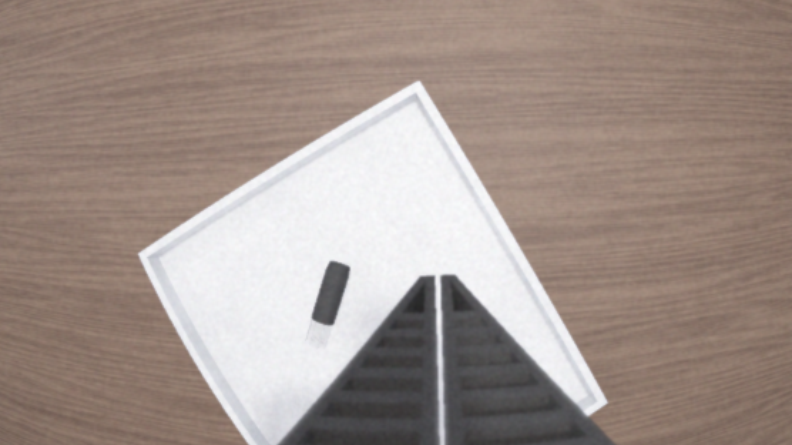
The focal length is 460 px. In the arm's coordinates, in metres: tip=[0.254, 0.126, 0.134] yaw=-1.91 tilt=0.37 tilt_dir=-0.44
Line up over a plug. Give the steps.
Plug: pixel (328, 304)
Going straight down, the gripper lands at: (428, 256)
Error right in the image ~ -0.055 m
Error up in the image ~ -0.025 m
Image right, in the arm's axes = (cos(yaw), sin(yaw)) = (cos(-1.91), sin(-1.91)) = (-0.333, -0.943)
Image up, in the arm's axes = (-sin(yaw), cos(yaw)) = (0.943, -0.333)
Move = error right * image right + error up * image up = -0.055 * (-0.333, -0.943) + (-0.025) * (0.943, -0.333) = (-0.005, 0.060) m
Goal = tip + move = (0.254, 0.126) + (-0.005, 0.060) = (0.249, 0.186) m
Distance to move = sqrt((-0.005)**2 + 0.060**2) = 0.060 m
Lined up to begin with (within 0.02 m)? 0.060 >= 0.02, so no
